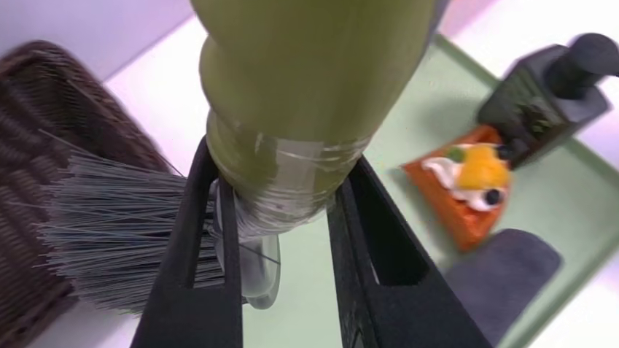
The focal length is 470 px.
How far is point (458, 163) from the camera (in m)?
0.369
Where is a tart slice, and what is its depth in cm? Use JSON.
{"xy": [461, 177], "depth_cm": 36.3}
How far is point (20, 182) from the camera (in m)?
0.451
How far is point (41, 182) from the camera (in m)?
0.450
